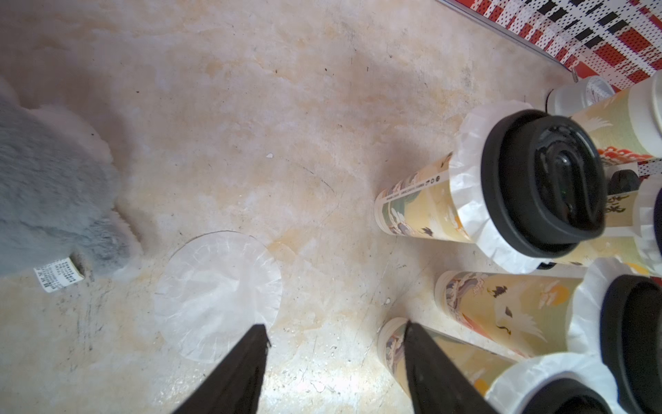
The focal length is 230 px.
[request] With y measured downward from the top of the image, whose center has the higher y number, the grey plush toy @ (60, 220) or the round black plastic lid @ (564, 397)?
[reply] The round black plastic lid.
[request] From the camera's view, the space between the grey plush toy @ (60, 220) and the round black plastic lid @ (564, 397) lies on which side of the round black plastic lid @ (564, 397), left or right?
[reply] Left.
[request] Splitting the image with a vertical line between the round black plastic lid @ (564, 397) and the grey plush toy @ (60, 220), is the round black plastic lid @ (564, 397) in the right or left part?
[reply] Right.
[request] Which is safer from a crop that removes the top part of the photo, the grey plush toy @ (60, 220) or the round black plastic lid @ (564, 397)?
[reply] The round black plastic lid.
